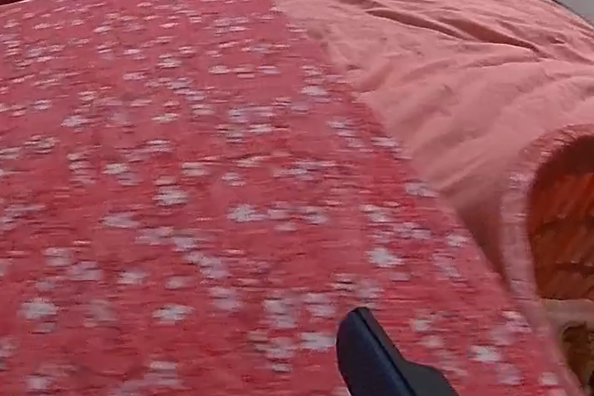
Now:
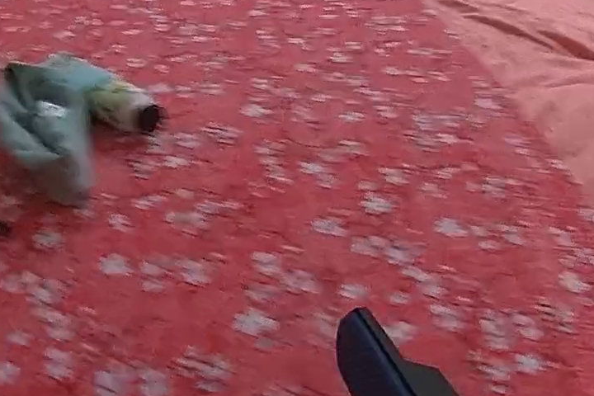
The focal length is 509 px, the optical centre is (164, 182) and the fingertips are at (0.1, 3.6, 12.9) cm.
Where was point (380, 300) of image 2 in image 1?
[158, 286]
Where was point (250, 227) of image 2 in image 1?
[49, 226]
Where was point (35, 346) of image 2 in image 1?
out of view
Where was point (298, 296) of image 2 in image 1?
[79, 285]
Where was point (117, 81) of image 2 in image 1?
out of view
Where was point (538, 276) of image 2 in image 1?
[341, 254]
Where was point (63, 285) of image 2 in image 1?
out of view
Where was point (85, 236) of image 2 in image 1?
out of view
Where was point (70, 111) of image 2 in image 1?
out of view
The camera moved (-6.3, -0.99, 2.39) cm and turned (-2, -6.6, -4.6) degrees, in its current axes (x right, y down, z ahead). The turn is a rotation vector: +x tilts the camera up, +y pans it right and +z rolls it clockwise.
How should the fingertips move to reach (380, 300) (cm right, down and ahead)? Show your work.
Same point in image 1: (158, 286)
Lens distortion: too large to triangulate
Estimated depth ≈ 17.4 cm
Right of the camera ≈ 8.1 cm
Down from the camera ≈ 4.4 cm
Offset = (right, down, depth) − fingertips = (8.1, 4.4, 17.4) − (0.1, 3.6, 12.9) = (8.0, 0.8, 4.5) cm
Between the fingers? no
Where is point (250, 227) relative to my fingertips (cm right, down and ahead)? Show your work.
Same point in image 1: (49, 226)
Lens distortion: small
Without the rotation = (49, 226) rotated by (2, 6.6, 4.6) degrees = (107, 201)
Disparity in x = 107 − 250 = -143 px
Pixels from centre = 107 − 164 = -57 px
Depth = (focal length × move right − pixels from centre × move ahead) ÷ disparity = (509 × (-6.3) − (-57) × 2.39) ÷ (-143) = (-3206.7 − (-136.23)) ÷ (-143) = -3070.47 ÷ (-143) = 21.5 cm
Right of the camera = (x − centre x) × depth ÷ focal length = (250 − 164) × 21.5 ÷ 509 = 3.6 cm
Down from the camera = (y − centre y) × depth ÷ focal length = (227 − 182) × 21.5 ÷ 509 = 1.9 cm
Offset = (right, down, depth) − fingertips = (3.6, 1.9, 21.5) − (0.1, 3.6, 12.9) = (3.5, -1.7, 8.6) cm
Between the fingers? no
